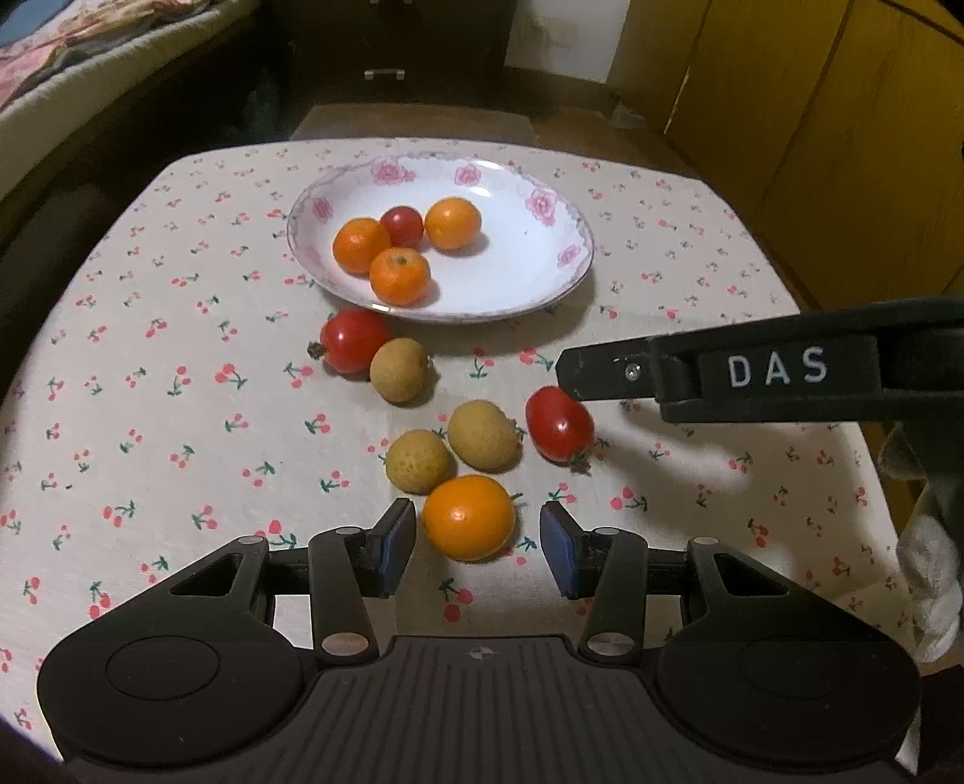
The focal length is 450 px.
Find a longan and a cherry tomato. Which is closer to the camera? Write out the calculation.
Longan: pixel (399, 369), depth ~ 19.8 cm
Cherry tomato: pixel (402, 225), depth ~ 25.5 cm
Comparison: 19.8 < 25.5
Closer: longan
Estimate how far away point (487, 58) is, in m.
0.822
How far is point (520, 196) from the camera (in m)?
0.302
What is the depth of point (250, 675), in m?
0.050
